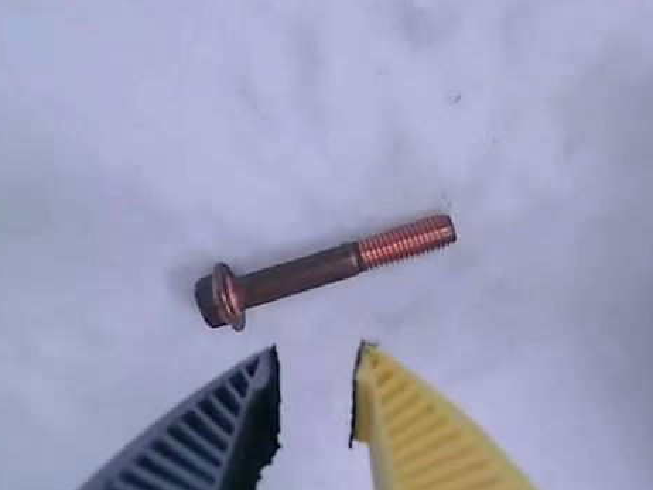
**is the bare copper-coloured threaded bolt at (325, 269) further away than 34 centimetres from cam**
no

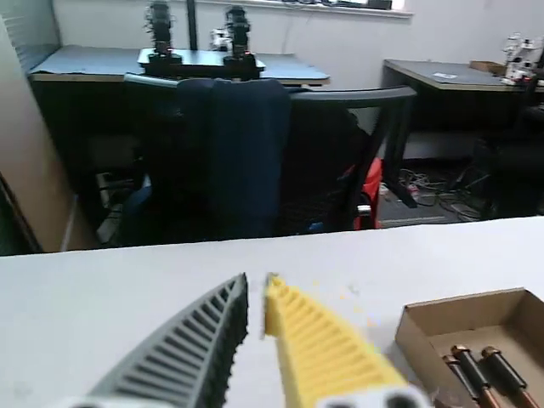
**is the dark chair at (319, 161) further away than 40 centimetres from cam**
yes

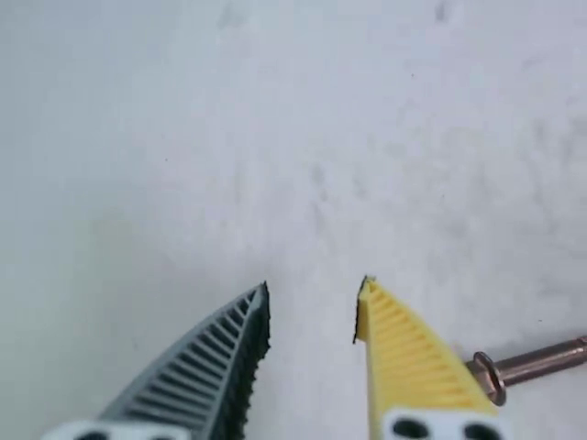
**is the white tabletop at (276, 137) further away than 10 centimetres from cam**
yes

